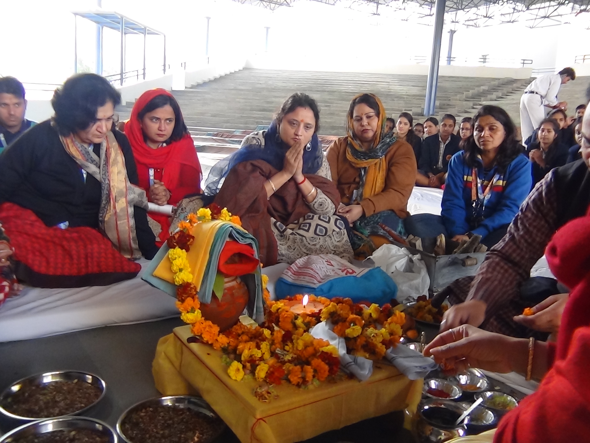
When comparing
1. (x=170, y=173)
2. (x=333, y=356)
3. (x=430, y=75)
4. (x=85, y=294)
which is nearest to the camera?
(x=333, y=356)

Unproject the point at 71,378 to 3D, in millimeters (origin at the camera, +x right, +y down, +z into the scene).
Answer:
(-740, 518, 1755)

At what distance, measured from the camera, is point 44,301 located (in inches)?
90.1

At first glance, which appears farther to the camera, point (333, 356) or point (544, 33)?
point (544, 33)

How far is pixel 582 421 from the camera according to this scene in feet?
1.96

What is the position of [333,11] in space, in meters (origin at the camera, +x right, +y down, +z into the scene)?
(1.51, -8.09, 20.52)

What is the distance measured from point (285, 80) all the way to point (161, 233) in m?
13.9

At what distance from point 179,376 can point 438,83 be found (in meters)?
15.4

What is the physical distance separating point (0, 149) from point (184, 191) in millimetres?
1105

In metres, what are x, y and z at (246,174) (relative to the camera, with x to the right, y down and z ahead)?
(-0.26, -0.25, 2.86)

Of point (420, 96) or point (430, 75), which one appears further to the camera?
point (420, 96)

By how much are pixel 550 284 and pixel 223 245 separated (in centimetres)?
127

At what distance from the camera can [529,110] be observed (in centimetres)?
735

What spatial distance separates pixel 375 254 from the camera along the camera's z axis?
290 cm

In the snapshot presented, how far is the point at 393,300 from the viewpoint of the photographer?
7.77ft

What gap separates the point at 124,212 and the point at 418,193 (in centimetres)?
294

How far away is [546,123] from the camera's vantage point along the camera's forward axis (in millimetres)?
4566

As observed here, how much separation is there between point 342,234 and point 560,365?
242 centimetres

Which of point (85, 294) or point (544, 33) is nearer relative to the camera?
point (85, 294)

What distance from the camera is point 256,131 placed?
3.04m

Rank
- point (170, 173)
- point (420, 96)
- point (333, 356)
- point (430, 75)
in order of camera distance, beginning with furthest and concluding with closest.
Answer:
point (420, 96) > point (430, 75) > point (170, 173) > point (333, 356)

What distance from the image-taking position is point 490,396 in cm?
157

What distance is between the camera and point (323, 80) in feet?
53.1
